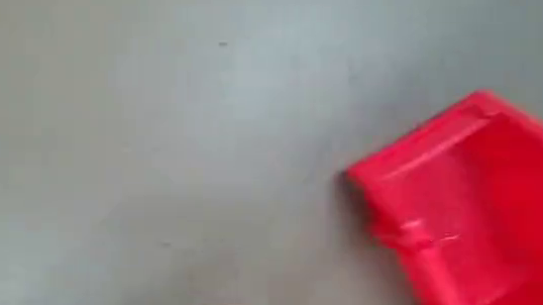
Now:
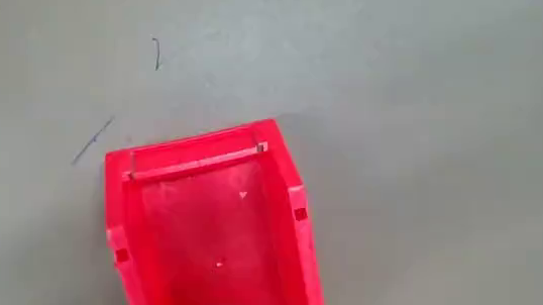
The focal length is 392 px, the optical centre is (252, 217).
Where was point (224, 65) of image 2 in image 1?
[409, 57]
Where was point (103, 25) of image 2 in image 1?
[300, 57]
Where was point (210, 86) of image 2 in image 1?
[401, 79]
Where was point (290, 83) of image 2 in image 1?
[469, 54]
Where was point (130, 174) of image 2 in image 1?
[376, 174]
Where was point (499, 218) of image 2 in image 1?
out of view
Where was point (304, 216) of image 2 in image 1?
out of view
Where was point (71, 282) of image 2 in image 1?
[320, 290]
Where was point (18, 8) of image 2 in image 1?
[230, 66]
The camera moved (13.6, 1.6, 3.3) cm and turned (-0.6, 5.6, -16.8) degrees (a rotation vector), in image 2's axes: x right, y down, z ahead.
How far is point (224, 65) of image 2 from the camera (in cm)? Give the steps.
In image 1: (409, 57)
Lens distortion: small
Without the rotation = (409, 57) rotated by (0.6, -5.6, 16.8) degrees = (405, 104)
Shift in x = 405 - 224 = 181 px
Pixels from centre = 405 - 252 = 153 px
Depth = (focal length * move right - pixels from centre * move ahead) / shift = (392 * 13.6 - 153 * 3.3) / 181 = (5331.2 - 504.9) / 181 = 4826.3 / 181 = 26.7 cm
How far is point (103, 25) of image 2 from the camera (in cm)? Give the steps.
In image 1: (300, 57)
Lens distortion: small
Without the rotation = (300, 57) rotated by (0.6, -5.6, 16.8) degrees = (306, 69)
Shift in x = 306 - 103 = 203 px
Pixels from centre = 306 - 252 = 54 px
Depth = (focal length * move right - pixels from centre * move ahead) / shift = (392 * 13.6 - 54 * 3.3) / 203 = (5331.2 - 178.2) / 203 = 5153 / 203 = 25.4 cm
